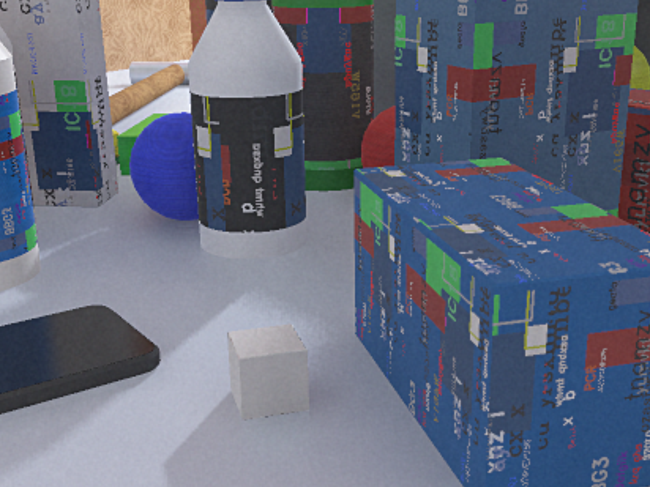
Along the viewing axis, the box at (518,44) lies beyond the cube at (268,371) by 8.5 centimetres.
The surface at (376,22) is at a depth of 72.3 centimetres.
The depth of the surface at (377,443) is 31.7 centimetres.
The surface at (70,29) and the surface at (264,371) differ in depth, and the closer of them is the surface at (264,371).
